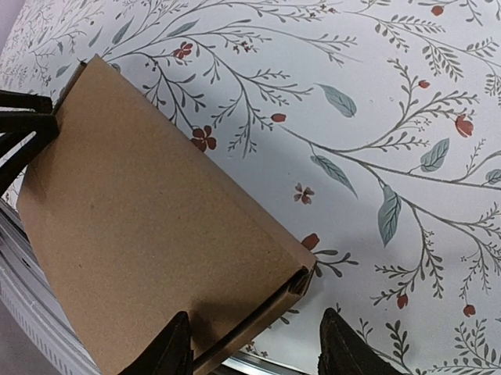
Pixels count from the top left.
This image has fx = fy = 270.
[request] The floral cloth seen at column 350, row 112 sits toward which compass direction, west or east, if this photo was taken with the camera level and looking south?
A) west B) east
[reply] A) west
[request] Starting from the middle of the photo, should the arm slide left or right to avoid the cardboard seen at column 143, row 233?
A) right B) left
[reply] A) right
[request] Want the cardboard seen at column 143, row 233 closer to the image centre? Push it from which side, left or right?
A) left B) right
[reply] A) left
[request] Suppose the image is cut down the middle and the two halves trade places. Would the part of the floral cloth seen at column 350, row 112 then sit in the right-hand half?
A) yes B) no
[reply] B) no
